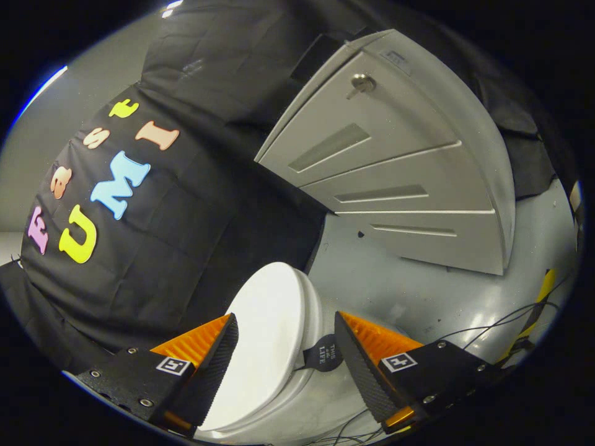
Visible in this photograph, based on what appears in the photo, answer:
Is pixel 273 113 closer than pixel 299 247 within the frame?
Yes

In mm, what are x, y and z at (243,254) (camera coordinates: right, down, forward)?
(-282, 191, 1022)

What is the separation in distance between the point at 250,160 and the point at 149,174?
0.59m

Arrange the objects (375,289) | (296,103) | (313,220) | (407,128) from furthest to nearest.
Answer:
(313,220), (375,289), (296,103), (407,128)

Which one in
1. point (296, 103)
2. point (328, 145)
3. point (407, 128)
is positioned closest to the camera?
point (407, 128)

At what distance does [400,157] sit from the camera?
0.19 m

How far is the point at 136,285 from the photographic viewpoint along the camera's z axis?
75.5 cm

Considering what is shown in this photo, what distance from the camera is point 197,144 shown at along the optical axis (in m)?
1.00

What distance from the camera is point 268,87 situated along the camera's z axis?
75.7 centimetres

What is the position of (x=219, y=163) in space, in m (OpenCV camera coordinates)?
(-0.431, -0.387, 1.040)

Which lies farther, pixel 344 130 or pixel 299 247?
pixel 299 247

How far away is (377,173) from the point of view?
0.819 feet

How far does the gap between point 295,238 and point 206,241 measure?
1.641 ft

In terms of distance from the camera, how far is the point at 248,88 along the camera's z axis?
0.78 meters

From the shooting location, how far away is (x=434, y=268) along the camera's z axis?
451mm

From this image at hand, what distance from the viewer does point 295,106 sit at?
20.0 centimetres

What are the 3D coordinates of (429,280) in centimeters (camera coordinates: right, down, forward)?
(36.1, 17.2, 44.8)

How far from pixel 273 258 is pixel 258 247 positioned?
0.11 metres

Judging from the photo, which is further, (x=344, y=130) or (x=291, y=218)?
(x=291, y=218)

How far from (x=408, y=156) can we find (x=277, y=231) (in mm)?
982

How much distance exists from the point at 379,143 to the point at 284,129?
0.459 feet

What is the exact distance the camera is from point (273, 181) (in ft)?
3.79

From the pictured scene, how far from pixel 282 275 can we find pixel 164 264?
85.2 cm
